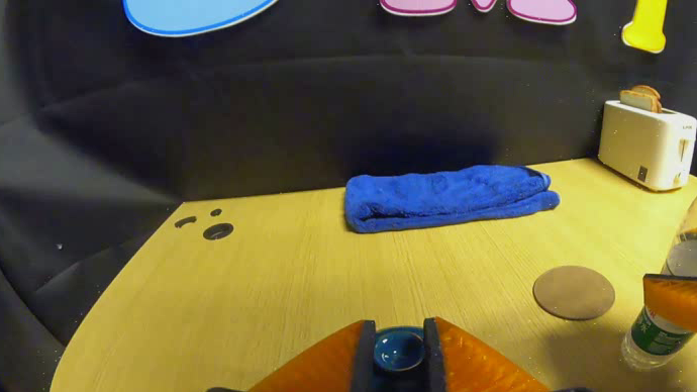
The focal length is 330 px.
1. I'm trying to figure out if the desk located at <271, 291> or the folded blue towel located at <450, 196> is closer to the camera. Which?
the desk
2. When you look at this picture and think about how far things are from the camera, which would you say is nearer, the white toaster located at <645, 144> or the round brown coaster located at <574, 292>?
the round brown coaster
3. Which one is more distant from the lens: the teacup lid located at <398, 352> or the point at <402, 83>?
the point at <402, 83>
4. how far the point at <382, 8> from the white toaster located at <645, 144>
Round it.
22 inches
5. If you measured from the camera, would the point at <476, 88> or the point at <382, 8> be closer?
the point at <382, 8>
